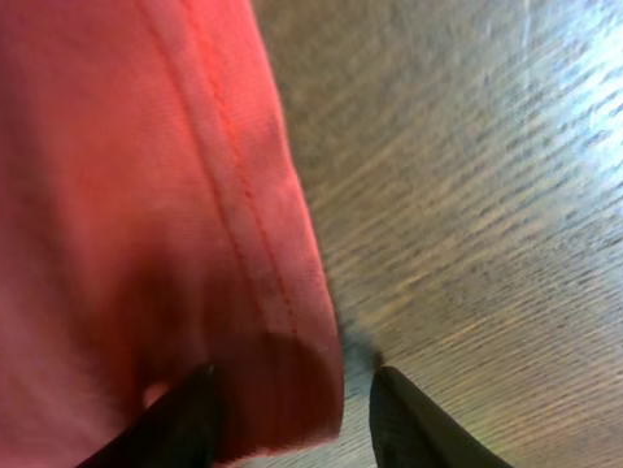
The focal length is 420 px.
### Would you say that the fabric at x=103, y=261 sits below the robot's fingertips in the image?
no

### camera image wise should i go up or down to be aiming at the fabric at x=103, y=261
up

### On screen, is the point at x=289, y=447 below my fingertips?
yes

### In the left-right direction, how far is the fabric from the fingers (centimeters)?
3.7 centimetres left

